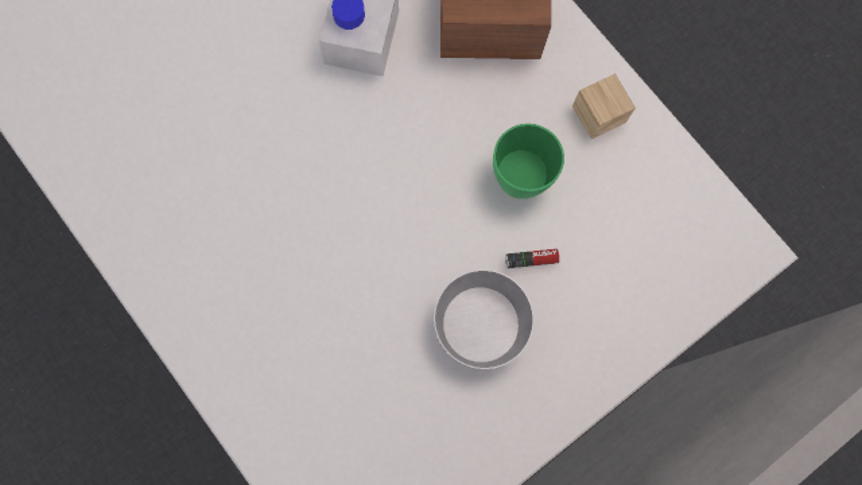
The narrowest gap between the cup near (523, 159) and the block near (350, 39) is 14.0 cm.
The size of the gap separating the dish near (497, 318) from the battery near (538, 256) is 1.9 cm.
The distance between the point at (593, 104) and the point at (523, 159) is 8.5 cm.
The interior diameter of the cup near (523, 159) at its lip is 6.2 cm.
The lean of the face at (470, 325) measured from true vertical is 90°.
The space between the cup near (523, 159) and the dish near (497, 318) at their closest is 7.6 cm.
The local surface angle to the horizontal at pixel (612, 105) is 0°.
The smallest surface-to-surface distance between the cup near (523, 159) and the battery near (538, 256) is 5.1 cm.
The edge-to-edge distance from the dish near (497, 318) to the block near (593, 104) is 17.3 cm.
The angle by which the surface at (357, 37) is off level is 1°.
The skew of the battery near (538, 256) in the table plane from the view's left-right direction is 6°.
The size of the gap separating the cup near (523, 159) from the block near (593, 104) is 4.9 cm.
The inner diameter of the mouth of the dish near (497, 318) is 8.9 cm.
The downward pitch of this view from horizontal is 77°.
